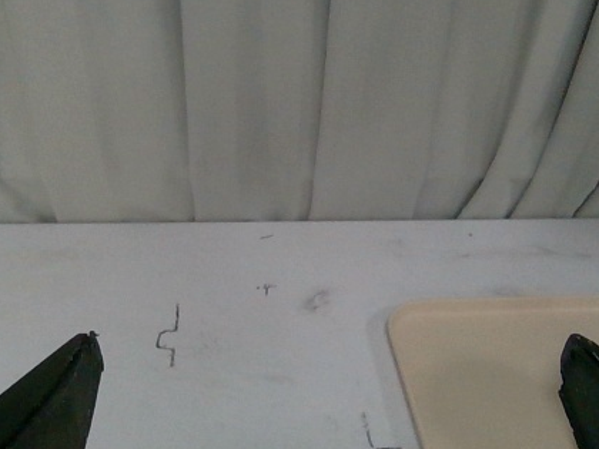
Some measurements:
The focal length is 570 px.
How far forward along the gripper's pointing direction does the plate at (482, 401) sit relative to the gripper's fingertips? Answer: around 20.0 cm
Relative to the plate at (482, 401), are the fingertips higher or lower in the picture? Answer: higher
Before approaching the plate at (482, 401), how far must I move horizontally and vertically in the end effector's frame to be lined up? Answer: 14.3 cm to the right, then 24.7 cm down
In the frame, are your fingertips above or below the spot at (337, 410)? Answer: above
